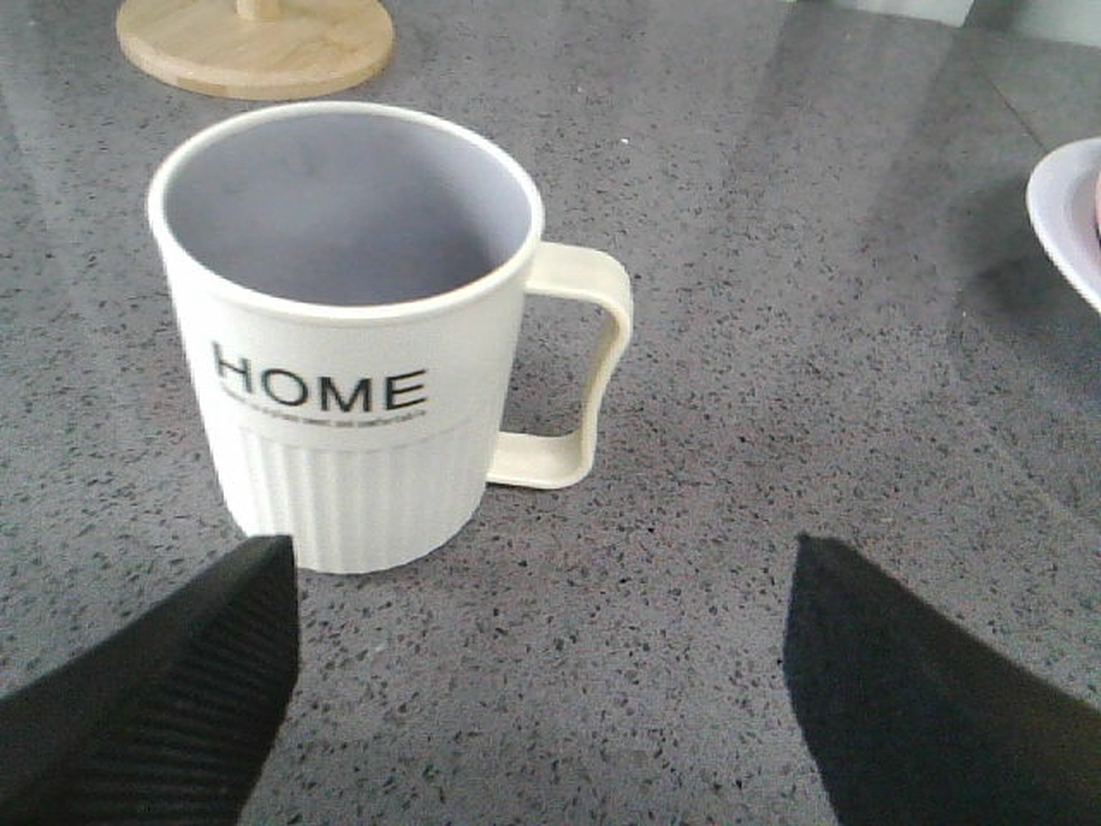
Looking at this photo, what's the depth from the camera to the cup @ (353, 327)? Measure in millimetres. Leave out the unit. 162
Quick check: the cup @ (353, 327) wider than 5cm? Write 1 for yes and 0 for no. 1
